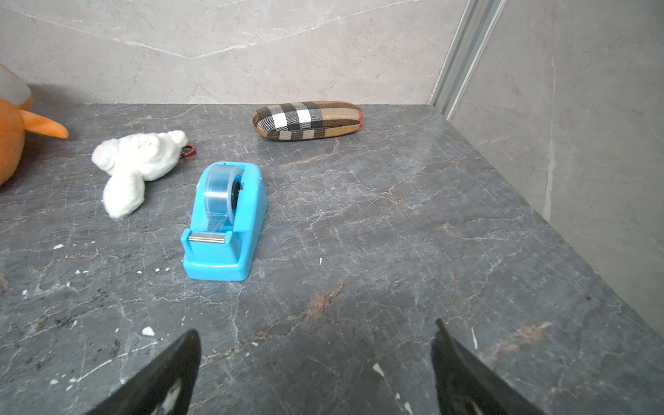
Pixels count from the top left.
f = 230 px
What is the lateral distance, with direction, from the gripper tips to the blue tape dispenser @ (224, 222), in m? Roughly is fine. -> 0.08 m to the left, more or less.
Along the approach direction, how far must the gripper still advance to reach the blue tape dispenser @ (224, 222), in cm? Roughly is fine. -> 10 cm ahead.
